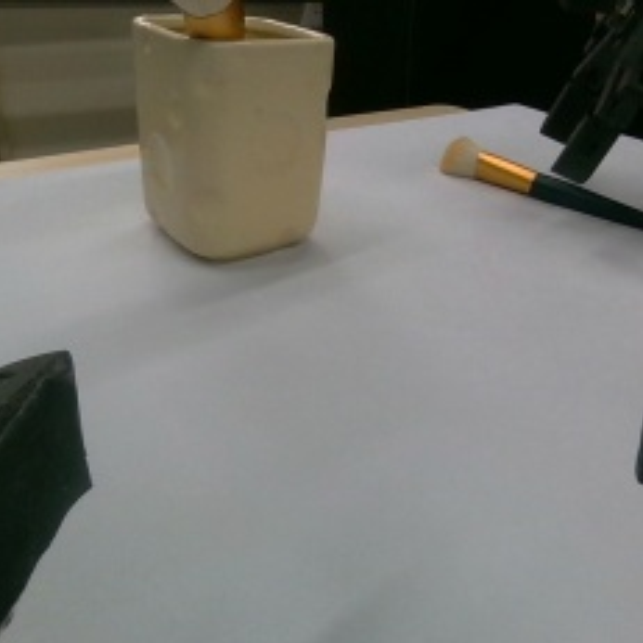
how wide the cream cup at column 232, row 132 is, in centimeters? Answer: The cream cup at column 232, row 132: about 9.5 centimeters.
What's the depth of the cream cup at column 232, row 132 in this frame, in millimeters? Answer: It's 279 millimeters away.
